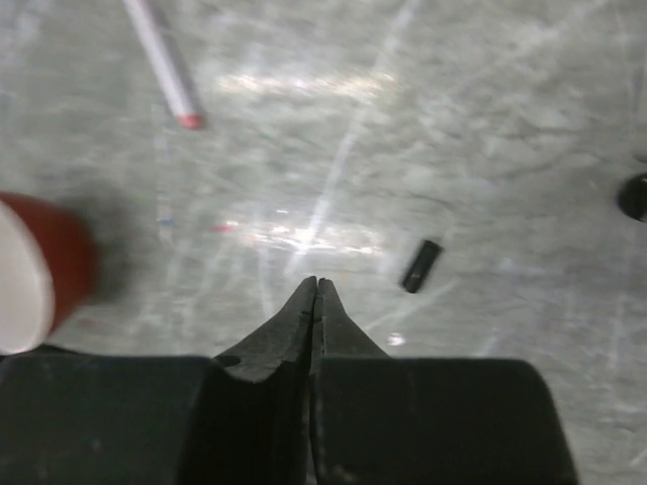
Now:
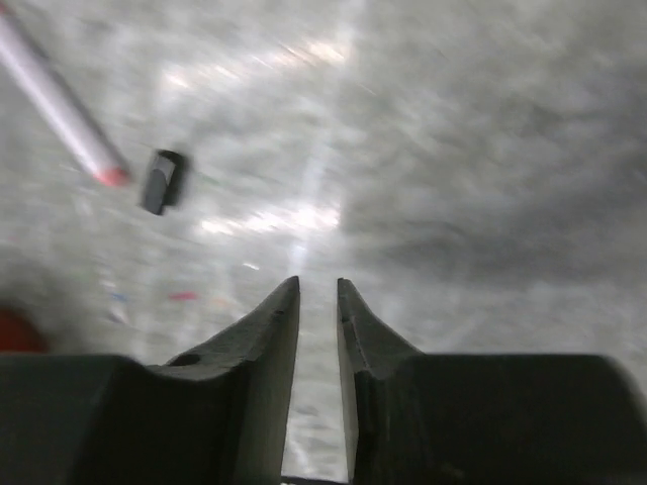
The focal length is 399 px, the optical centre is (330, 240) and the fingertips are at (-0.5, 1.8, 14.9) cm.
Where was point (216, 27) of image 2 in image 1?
[297, 23]
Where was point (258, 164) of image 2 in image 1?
[306, 129]
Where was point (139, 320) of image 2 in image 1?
[179, 245]
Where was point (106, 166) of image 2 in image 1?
[188, 112]
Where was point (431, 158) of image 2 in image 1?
[438, 145]
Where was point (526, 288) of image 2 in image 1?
[495, 262]
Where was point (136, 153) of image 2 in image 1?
[213, 107]
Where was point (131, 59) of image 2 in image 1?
[229, 36]
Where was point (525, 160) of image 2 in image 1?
[508, 158]
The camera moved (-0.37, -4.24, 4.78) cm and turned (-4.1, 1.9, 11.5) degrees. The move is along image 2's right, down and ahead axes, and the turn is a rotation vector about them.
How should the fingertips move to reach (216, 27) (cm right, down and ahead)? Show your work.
In image 1: (297, 23)
Lens distortion: small
Corrected for the turn = (297, 23) rotated by (4.1, -1.9, -11.5) degrees = (234, -4)
Shift in y = -4 - 27 = -31 px
Pixels from centre = -4 - 240 = -244 px
Depth = (focal length × move down - pixels from centre × move ahead) / shift = (399 × (-4.24) - (-244) × 4.78) / (-31) = (-1691.76 - (-1166.32)) / (-31) = -525.44 / (-31) = 16.9 cm
Right of the camera ≈ -4.9 cm
Down from the camera ≈ -9.2 cm
From the fingertips = (right, down, depth) - fingertips = (-4.9, -9.2, 16.9) - (-0.5, 1.8, 14.9) = (-4.4, -11.0, 2.0) cm
Between the fingers? no
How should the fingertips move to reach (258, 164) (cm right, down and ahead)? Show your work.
In image 1: (306, 129)
Lens distortion: small
Corrected for the turn = (306, 129) rotated by (4.1, -1.9, -11.5) degrees = (267, 106)
Shift in y = 106 - 164 = -58 px
Pixels from centre = 106 - 240 = -134 px
Depth = (focal length × move down - pixels from centre × move ahead) / shift = (399 × (-4.24) - (-134) × 4.78) / (-58) = (-1691.76 - (-640.52)) / (-58) = -1051.24 / (-58) = 18.1 cm
Right of the camera = (x - centre x) × depth / focal length = (258 - 330) × 18.1 / 399 = -3.3 cm
Down from the camera = (y - centre y) × depth / focal length = (164 - 240) × 18.1 / 399 = -3.4 cm
From the fingertips = (right, down, depth) - fingertips = (-3.3, -3.4, 18.1) - (-0.5, 1.8, 14.9) = (-2.8, -5.2, 3.2) cm
Between the fingers? no
